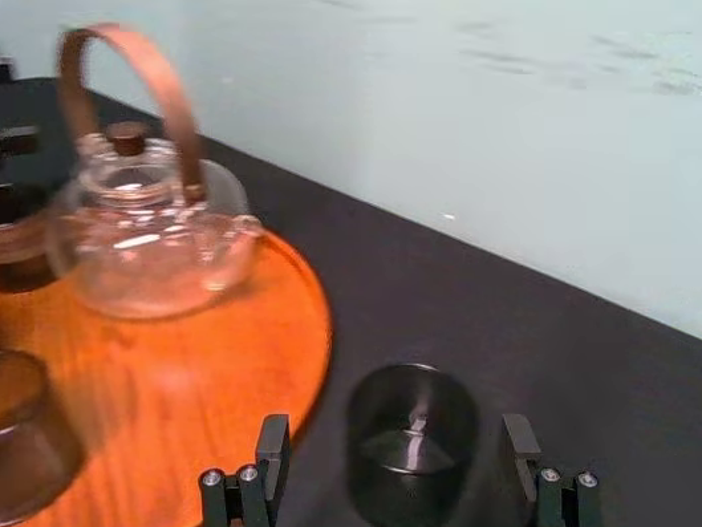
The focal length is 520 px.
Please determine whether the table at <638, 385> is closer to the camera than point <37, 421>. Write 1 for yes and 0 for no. 0
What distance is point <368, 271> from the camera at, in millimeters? About 431mm.
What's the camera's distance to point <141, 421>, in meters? About 0.307m.
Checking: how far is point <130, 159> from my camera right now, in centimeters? About 35.5cm.
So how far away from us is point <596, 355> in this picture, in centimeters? About 35.3cm.
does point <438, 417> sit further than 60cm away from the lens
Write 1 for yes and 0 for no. 0
